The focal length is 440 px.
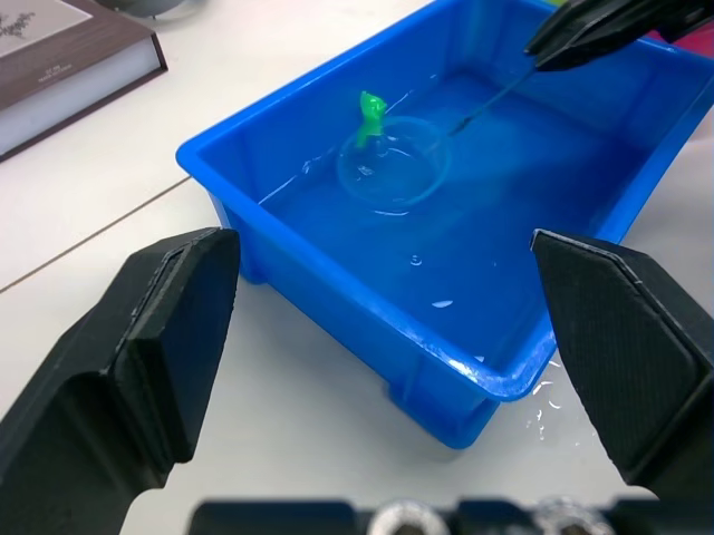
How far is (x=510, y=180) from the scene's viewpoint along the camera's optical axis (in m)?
0.301

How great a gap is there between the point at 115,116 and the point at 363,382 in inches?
11.90

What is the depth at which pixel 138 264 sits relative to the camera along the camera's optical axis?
2.72 inches

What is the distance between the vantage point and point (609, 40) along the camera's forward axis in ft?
0.725

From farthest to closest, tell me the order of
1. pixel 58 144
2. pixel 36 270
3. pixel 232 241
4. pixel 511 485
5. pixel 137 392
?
pixel 58 144 → pixel 36 270 → pixel 511 485 → pixel 232 241 → pixel 137 392

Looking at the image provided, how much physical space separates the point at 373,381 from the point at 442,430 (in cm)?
4.2

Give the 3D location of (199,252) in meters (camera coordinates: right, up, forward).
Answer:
(-0.026, 0.002, 0.073)

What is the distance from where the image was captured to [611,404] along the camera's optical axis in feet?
0.231

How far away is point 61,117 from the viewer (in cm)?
34.6

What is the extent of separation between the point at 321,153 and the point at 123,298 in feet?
0.785

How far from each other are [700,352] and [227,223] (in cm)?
20.4

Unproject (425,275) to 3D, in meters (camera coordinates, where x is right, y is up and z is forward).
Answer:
(0.042, -0.006, 0.259)

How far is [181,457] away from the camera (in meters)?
0.068

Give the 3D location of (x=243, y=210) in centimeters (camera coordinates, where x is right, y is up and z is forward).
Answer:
(-4.9, 2.4, 19.6)

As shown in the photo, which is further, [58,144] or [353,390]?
[58,144]

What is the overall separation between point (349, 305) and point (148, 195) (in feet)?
0.631

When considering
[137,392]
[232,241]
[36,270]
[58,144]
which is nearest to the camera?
[137,392]

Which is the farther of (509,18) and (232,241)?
(509,18)

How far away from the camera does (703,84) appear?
10.71 inches

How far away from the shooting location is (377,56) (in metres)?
0.281

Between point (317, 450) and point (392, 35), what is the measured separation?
251 millimetres

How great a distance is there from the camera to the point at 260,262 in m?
0.236

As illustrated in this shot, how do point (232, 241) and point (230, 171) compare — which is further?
point (230, 171)
